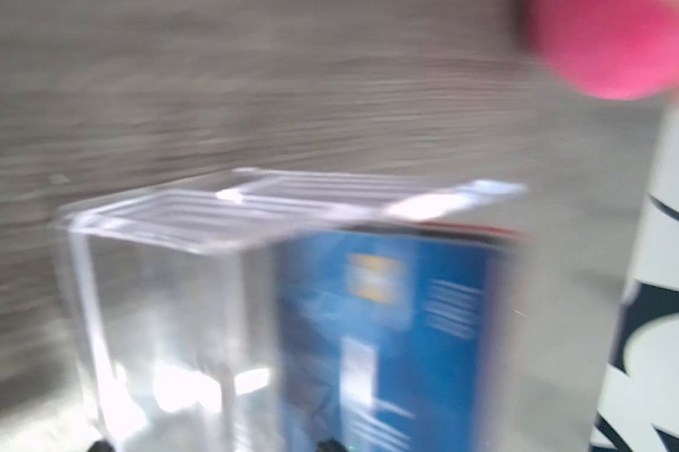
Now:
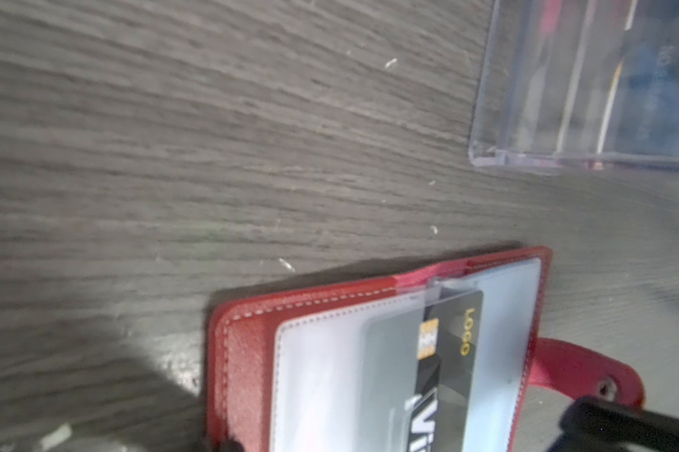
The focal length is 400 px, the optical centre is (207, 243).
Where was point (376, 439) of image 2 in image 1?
out of view
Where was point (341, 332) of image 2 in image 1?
out of view
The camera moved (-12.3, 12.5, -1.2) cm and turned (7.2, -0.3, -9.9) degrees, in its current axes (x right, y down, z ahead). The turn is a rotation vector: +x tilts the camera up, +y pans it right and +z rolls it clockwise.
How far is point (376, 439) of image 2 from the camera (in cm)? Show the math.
In image 1: out of view, so can't triangulate
Estimated depth: about 12.1 cm
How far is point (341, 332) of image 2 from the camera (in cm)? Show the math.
In image 1: out of view, so can't triangulate
Estimated depth: about 10.7 cm
